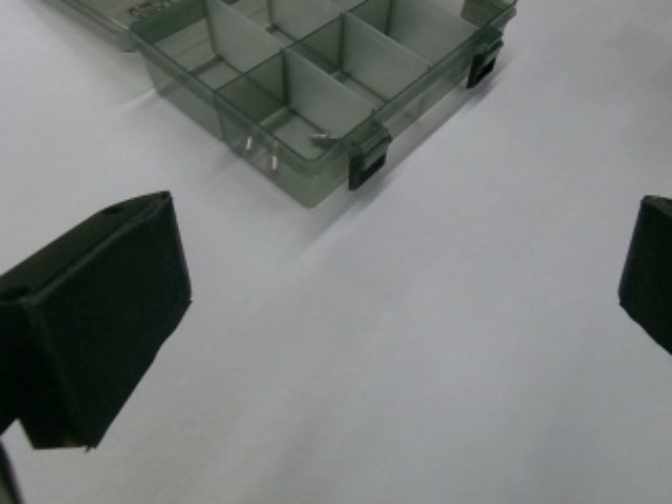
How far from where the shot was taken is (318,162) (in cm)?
20.4

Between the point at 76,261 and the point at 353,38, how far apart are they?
0.243 meters

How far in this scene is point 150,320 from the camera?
8.2cm

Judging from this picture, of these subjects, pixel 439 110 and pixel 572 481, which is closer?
pixel 572 481

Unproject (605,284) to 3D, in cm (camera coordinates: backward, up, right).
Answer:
(-22.8, -1.7, 14.2)

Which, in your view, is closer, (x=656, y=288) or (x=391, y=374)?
(x=656, y=288)

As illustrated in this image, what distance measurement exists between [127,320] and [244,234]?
15.6 cm

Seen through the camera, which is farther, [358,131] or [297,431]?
[358,131]

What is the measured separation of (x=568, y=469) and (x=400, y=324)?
9.3 cm

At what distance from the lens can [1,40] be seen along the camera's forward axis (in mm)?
288

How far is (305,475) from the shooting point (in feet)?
0.579

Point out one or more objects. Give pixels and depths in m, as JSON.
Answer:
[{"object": "box", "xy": [301, 72], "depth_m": 0.245}]

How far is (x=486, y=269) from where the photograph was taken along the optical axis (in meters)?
0.227

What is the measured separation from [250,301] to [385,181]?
0.325 feet

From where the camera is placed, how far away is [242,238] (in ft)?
0.752

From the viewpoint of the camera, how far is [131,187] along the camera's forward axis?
241mm

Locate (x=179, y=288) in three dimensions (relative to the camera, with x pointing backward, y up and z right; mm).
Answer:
(-92, -7, -30)

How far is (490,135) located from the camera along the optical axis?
0.907ft
